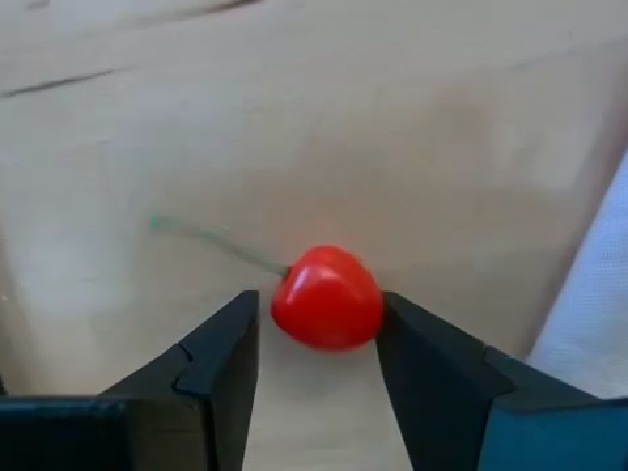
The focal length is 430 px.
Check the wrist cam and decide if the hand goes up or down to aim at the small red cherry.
up
